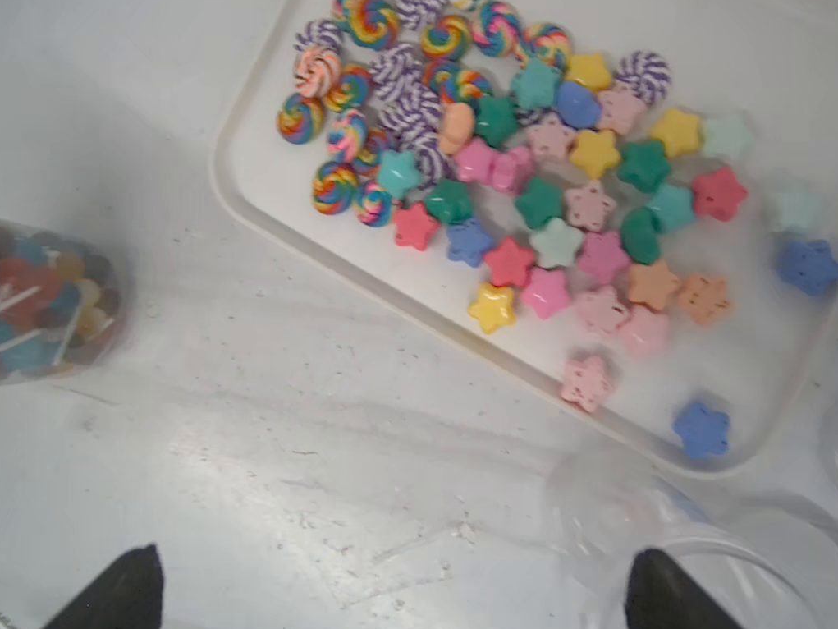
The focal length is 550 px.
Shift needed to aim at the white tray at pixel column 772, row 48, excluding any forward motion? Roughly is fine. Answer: 0.19 meters to the right and 0.06 meters up
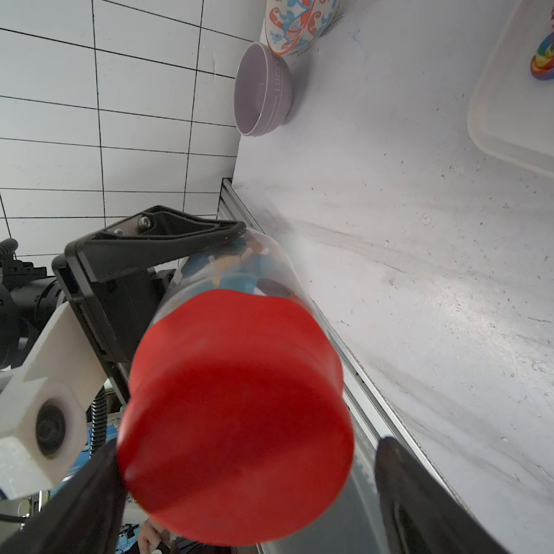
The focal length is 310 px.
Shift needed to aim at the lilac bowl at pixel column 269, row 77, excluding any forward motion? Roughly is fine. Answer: 0.02 meters to the right and 0.12 meters up
